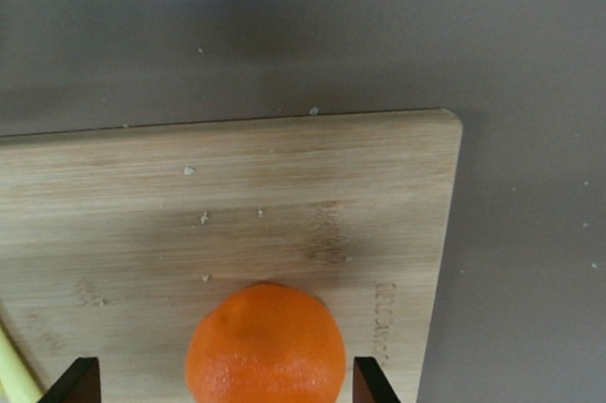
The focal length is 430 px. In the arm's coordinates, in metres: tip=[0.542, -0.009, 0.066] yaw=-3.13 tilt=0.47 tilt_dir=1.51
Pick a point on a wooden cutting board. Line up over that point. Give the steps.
Wooden cutting board: at (229, 221)
Spot straight below the gripper: (232, 323)
Gap right in the picture ≈ -0.003 m
Gap up in the picture ≈ 0.029 m
Picture right, in the arm's axes = (cos(yaw), sin(yaw)) = (cos(-3.13), sin(-3.13)) = (-1.000, -0.012)
Picture up, in the arm's axes = (-sin(yaw), cos(yaw)) = (0.012, -1.000)
Move = gap right × picture right + gap up × picture up = -0.003 × (-1.000, -0.012) + 0.029 × (0.012, -1.000) = (0.003, -0.029) m
Goal = tip + move = (0.542, -0.009) + (0.003, -0.029) = (0.545, -0.038) m
Distance to move = √(0.003² + (-0.029)²) = 0.029 m
Already lined up (within 0.02 m)? 0.029 ≥ 0.02, so no
